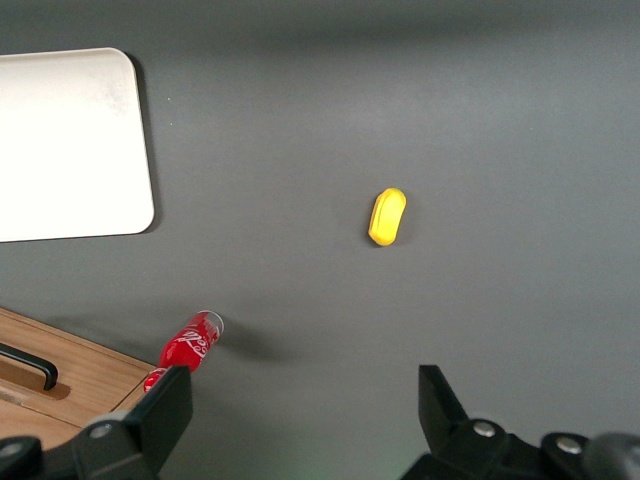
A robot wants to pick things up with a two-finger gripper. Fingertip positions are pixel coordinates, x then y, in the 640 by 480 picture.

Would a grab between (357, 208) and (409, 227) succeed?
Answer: Yes

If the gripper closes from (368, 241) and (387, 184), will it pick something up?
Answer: Yes

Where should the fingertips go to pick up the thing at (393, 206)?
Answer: [[365, 209], [402, 220]]

